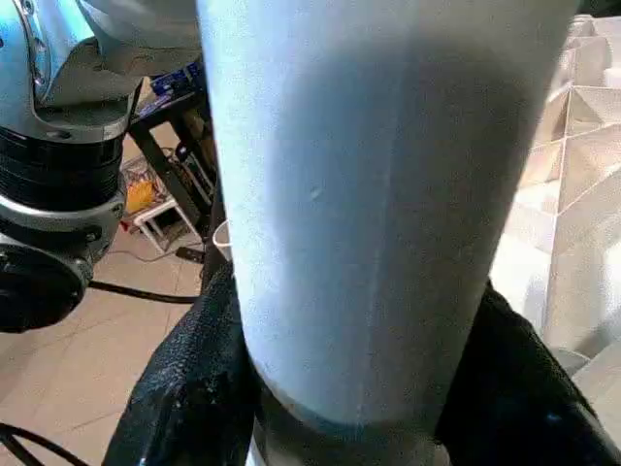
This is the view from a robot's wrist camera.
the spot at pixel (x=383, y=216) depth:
48 mm
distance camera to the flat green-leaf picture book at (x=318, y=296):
not in this picture
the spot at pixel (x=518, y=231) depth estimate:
291 mm
